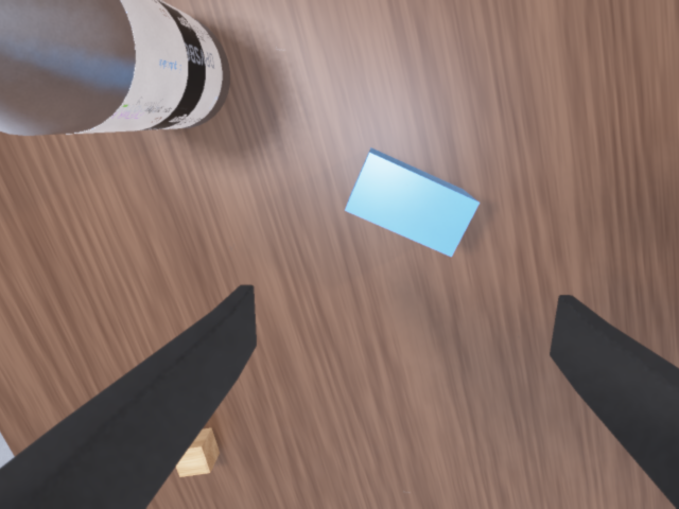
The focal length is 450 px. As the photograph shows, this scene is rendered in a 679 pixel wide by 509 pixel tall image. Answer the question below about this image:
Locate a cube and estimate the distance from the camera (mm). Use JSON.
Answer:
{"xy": [199, 455], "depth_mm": 324}

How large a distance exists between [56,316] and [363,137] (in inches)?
9.68

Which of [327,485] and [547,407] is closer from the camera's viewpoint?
[547,407]

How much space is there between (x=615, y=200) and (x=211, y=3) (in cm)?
27.0

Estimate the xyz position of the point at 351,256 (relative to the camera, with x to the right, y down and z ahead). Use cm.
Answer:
(0.9, 0.1, 29.7)

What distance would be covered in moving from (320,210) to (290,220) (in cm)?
2.1

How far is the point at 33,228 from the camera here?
30.9cm

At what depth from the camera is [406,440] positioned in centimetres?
33.5

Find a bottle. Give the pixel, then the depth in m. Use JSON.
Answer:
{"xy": [72, 65], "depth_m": 0.144}

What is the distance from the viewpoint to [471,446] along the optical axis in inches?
13.10

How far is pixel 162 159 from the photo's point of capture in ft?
0.946

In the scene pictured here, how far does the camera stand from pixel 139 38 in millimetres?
169

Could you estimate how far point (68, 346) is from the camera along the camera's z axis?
33.3 cm

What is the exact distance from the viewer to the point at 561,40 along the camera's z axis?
0.816 ft

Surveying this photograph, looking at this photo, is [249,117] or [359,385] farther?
[359,385]

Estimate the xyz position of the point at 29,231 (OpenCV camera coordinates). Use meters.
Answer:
(-0.203, -0.015, 0.310)

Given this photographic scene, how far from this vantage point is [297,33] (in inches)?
10.24

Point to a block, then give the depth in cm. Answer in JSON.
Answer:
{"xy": [411, 203], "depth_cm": 23.6}

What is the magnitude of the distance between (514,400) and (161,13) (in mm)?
316

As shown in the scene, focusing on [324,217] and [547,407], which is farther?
[547,407]
